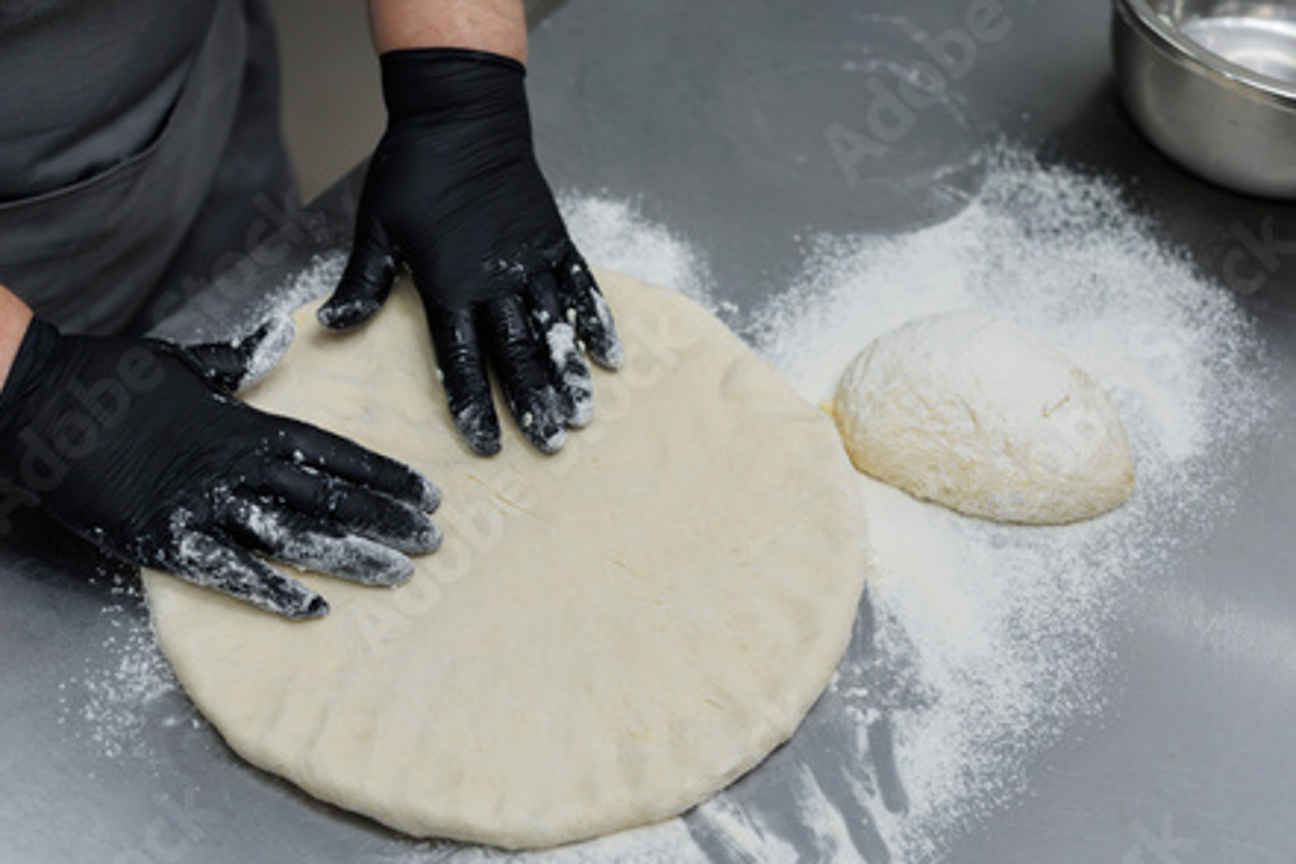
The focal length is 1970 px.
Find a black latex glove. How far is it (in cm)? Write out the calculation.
Position in the image: (201, 468)
Edge pixels: (1, 392), (430, 551)
Apparent size = sqrt((430 - 1)^2 + (551 - 392)^2) = 458 px
Real size: about 20.0 cm
Depth = focal length * real size / apparent size = 1970 * 20.0 / 458 = 86.0 cm
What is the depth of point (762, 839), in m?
0.829
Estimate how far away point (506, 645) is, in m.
0.849
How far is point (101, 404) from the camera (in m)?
0.873
